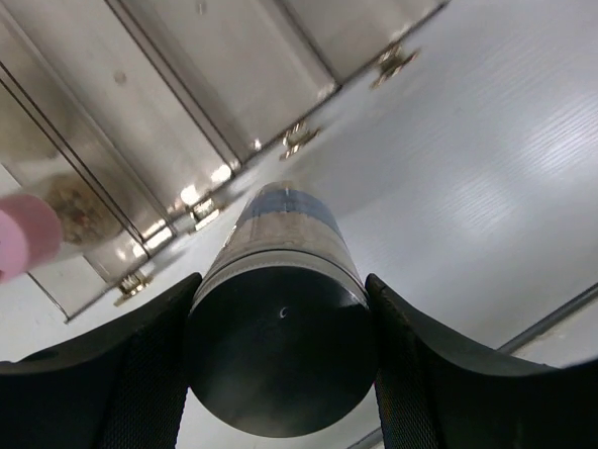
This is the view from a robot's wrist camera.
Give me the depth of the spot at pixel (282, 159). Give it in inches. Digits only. 12.4
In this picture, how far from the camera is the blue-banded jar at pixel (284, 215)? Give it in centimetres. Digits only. 15.9
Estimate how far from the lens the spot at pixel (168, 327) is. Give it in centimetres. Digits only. 11.0
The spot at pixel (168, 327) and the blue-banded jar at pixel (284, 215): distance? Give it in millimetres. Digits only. 66
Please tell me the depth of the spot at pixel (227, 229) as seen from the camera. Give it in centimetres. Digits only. 32.5
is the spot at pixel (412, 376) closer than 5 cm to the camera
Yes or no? No.
